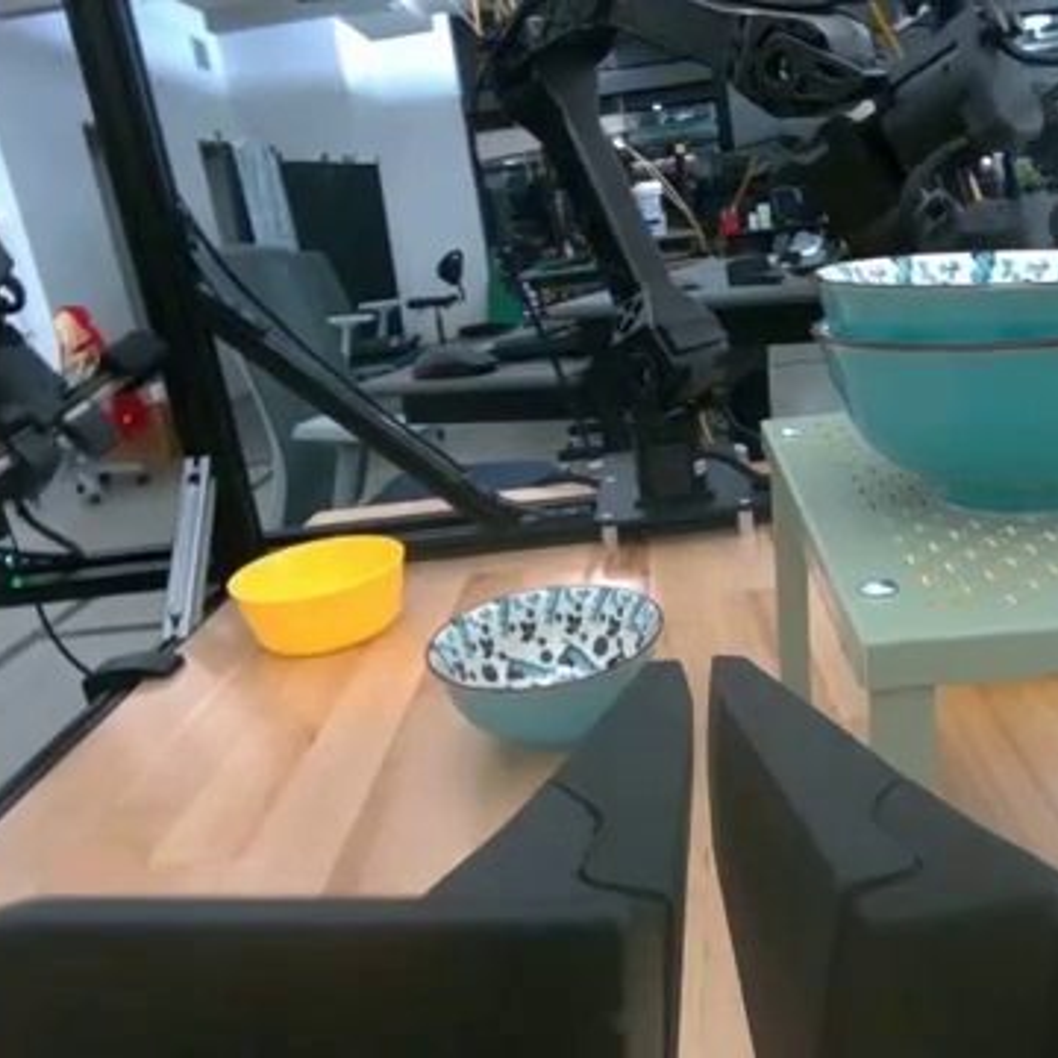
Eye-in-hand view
Q: From this photo, how wide is the yellow bowl located at (318, 592)? Round it.
A: about 10 cm
Q: Give the 3D distance separating the yellow bowl located at (318, 592) and the top patterned bowl located at (985, 298). Round it.
A: about 48 cm
Q: Tell me how far into the scene the top patterned bowl located at (985, 298) sits, measured from the camera. Round it.
A: about 23 cm
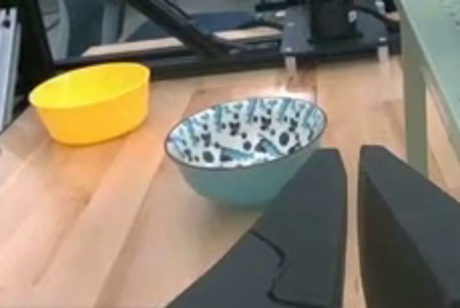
Q: Give the 3D distance separating the yellow bowl located at (109, 99) and the patterned bowl located at (240, 147). Round it.
A: about 16 cm
Q: Tell me how far into the scene the yellow bowl located at (109, 99) sits, measured from the camera. Round it.
A: about 62 cm
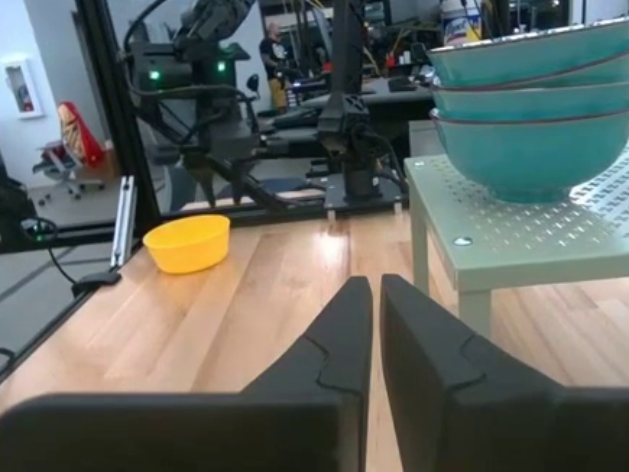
Q: Tell me how far into the scene the yellow bowl located at (198, 252) sits, measured from the camera. Round it.
A: about 62 cm
